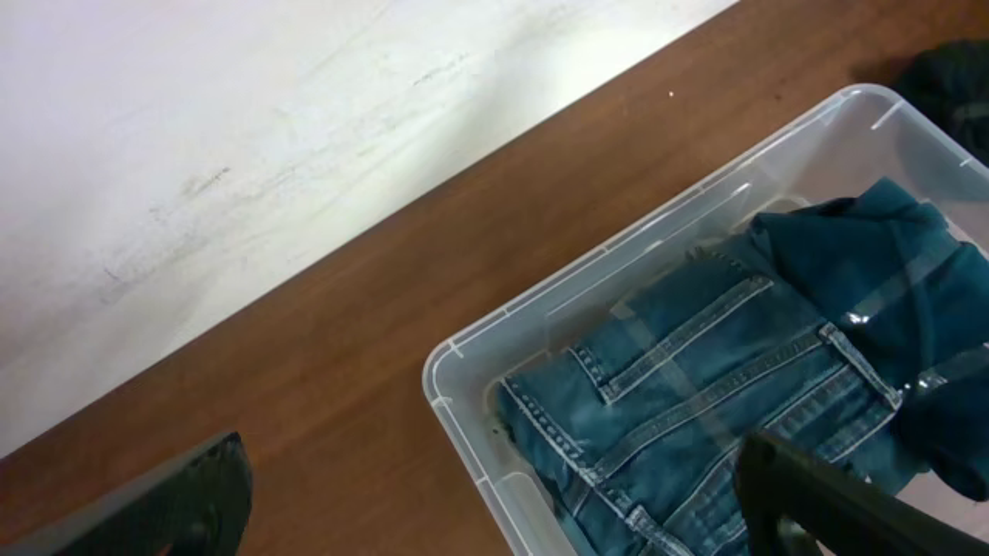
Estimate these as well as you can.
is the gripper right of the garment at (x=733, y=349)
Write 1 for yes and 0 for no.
0

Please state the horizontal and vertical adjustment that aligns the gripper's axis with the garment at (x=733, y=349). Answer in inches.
Right: 6 inches / down: 5 inches

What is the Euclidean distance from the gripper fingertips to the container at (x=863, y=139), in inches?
About 17 inches

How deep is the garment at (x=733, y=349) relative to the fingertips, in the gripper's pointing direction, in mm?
About 215 millimetres

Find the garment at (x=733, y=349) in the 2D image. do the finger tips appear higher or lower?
Lower

